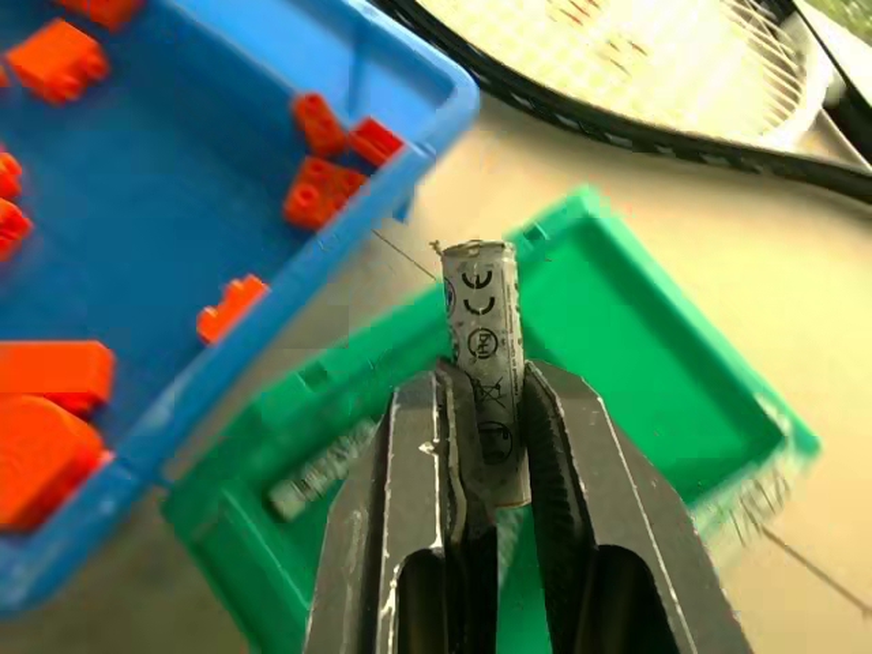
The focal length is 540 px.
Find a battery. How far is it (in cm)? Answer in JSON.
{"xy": [480, 269], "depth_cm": 8.9}
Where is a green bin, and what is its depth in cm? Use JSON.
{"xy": [604, 314], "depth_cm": 19.2}
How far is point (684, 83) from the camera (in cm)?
32.1
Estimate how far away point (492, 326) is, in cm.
9.0
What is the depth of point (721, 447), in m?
0.186
